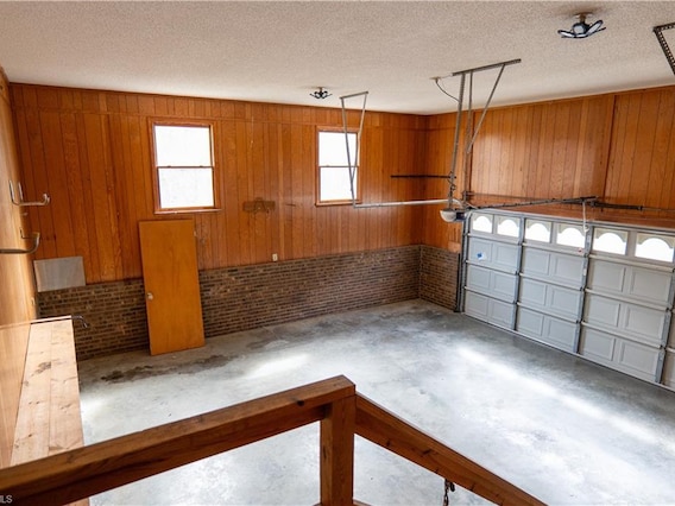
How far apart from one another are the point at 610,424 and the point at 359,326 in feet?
12.3

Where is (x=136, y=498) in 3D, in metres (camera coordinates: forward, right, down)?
(3.55, -1.61, 1.96)

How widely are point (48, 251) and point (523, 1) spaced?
5.79 meters

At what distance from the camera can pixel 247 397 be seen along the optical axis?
4.99 metres

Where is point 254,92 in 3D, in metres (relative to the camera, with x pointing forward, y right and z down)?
(5.58, -1.04, -2.03)

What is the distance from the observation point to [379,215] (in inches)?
322

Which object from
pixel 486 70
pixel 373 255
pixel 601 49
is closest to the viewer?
pixel 601 49

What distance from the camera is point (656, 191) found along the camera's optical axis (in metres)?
5.23

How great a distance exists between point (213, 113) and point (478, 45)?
4147 mm

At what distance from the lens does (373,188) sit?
26.1ft

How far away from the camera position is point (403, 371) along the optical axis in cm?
570

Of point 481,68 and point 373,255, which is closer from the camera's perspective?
point 481,68

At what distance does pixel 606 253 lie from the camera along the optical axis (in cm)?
568

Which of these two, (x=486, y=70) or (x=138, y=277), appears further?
(x=138, y=277)

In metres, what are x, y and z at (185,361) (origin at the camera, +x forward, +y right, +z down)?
(5.96, -2.03, 1.46)

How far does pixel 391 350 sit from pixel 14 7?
5.38 metres

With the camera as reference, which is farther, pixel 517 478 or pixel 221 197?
pixel 221 197

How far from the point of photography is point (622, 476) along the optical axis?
3.80 meters

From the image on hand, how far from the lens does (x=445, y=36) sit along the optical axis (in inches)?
118

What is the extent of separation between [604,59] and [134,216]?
5622 millimetres

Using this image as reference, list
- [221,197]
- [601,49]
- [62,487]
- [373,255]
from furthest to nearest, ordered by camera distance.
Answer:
[373,255] → [221,197] → [601,49] → [62,487]

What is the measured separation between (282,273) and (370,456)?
12.3 feet

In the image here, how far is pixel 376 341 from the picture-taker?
6670mm
